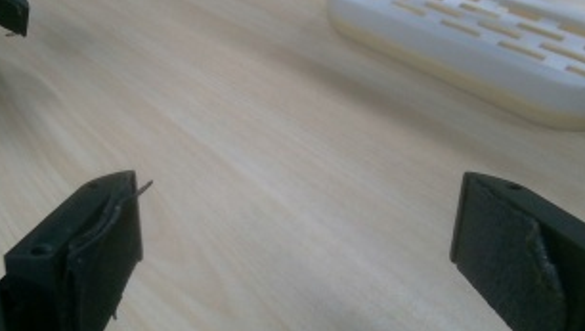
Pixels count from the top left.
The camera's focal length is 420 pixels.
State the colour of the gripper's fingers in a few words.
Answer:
Black or very dark grey
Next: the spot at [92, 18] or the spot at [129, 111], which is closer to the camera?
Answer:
spot at [129, 111]
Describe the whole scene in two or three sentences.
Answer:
Two dark gripper fingers reach in from the lower left and lower right over a pale, wood-grained surface. A white and cream plastic object with rows of slots is partly visible at the upper right. A small part of something dark shows at the upper left corner, and the space between the fingers is empty.
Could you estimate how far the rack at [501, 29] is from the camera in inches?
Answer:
8.6
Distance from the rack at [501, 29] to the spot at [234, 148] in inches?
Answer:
5.8
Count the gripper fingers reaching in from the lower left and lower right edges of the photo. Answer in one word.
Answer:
Two
